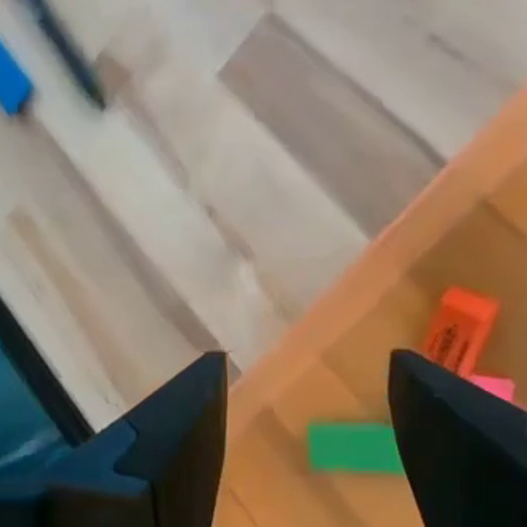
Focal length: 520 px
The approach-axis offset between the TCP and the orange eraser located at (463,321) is 85 mm.
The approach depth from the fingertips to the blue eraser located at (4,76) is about 222 mm.
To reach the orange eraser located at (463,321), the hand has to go right.
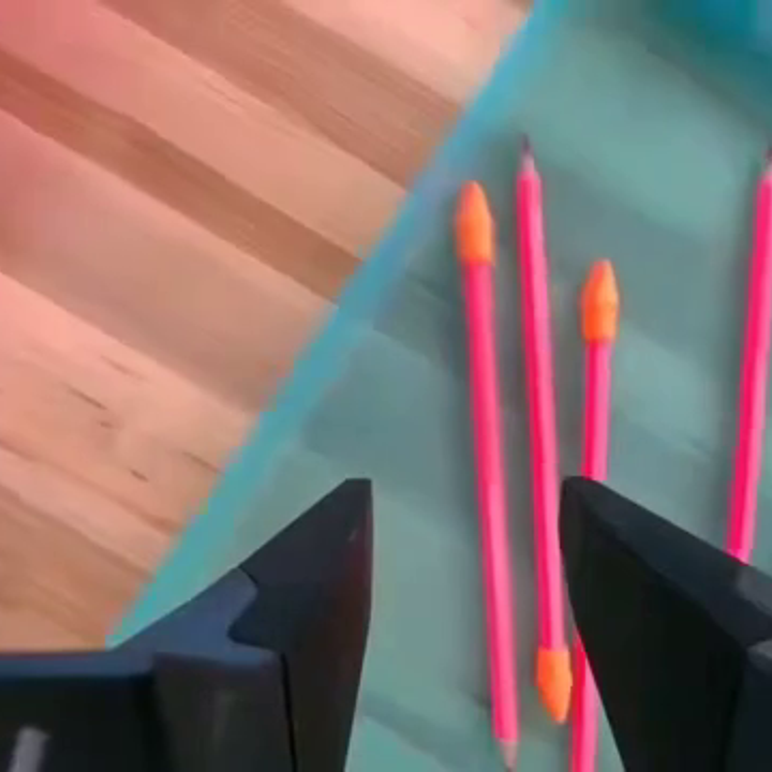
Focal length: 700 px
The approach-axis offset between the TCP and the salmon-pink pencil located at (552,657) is 86 mm.
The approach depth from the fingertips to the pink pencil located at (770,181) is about 150 mm.
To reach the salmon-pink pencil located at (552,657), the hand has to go right.
